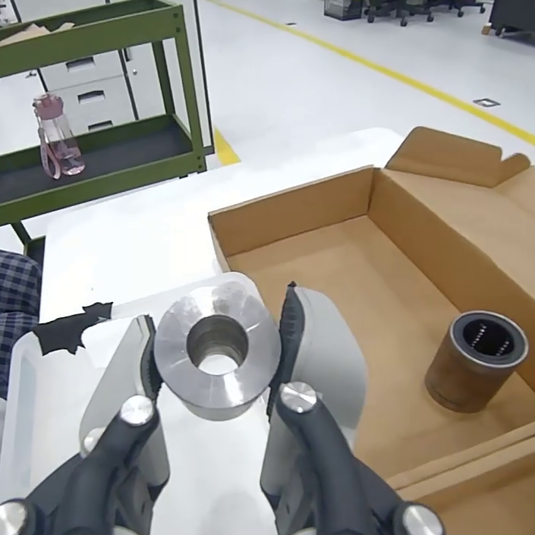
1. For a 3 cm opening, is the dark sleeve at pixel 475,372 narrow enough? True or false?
false
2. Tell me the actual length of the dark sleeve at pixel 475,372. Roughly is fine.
9 cm
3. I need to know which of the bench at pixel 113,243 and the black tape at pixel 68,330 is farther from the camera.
the bench
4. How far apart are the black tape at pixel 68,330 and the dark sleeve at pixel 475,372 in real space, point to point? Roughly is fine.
31 cm
